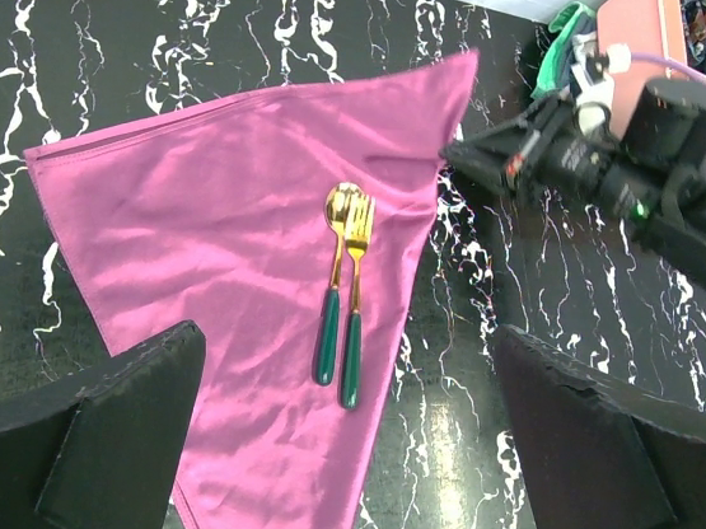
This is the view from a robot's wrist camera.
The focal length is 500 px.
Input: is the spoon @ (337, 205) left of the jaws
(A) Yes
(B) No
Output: A
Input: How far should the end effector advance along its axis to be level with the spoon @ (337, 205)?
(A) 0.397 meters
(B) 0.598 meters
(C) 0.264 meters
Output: C
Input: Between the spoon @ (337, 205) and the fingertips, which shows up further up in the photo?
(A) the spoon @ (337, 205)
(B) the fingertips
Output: A
